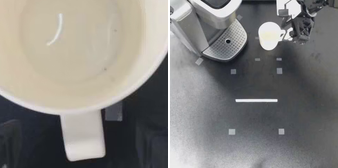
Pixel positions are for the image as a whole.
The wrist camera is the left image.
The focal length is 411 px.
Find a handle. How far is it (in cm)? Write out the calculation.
Pixel: (82, 136)
Edge pixels: (63, 138), (103, 133)
Size in the image = sqrt((103 - 63)^2 + (138 - 133)^2) = 40 px
Physical size ≈ 1.5 cm
Distance from the camera = focal length * physical size / size in the image = 411 * 1.5 / 40 = 15.4 cm
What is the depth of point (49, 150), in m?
0.229
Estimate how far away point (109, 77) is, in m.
0.216
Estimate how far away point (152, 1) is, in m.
0.168
